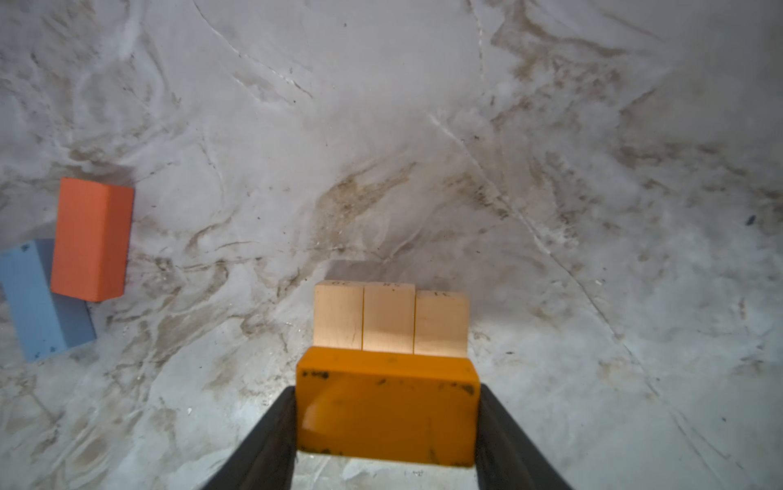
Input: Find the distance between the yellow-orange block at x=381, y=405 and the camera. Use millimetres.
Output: It's about 83 mm away.
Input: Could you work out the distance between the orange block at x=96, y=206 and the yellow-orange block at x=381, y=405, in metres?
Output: Close to 0.176 m.
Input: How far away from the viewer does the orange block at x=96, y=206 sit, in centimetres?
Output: Close to 14.5 cm.
